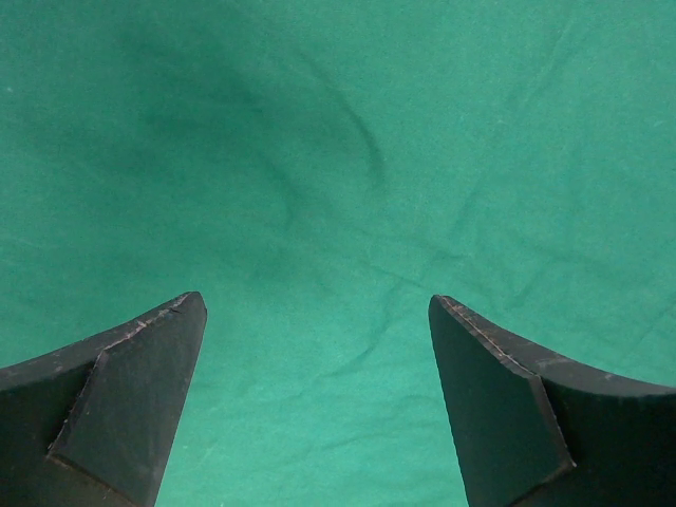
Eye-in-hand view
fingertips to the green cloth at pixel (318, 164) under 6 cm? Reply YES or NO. NO
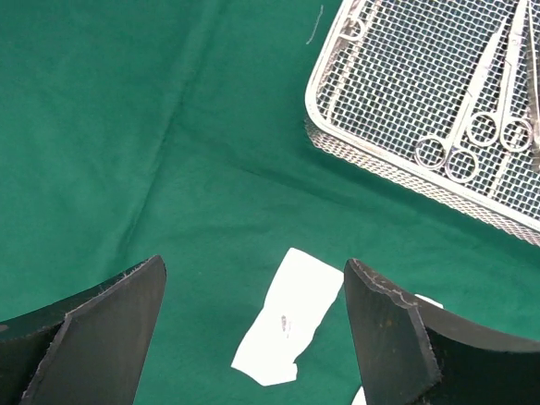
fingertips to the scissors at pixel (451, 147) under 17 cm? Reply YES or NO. NO
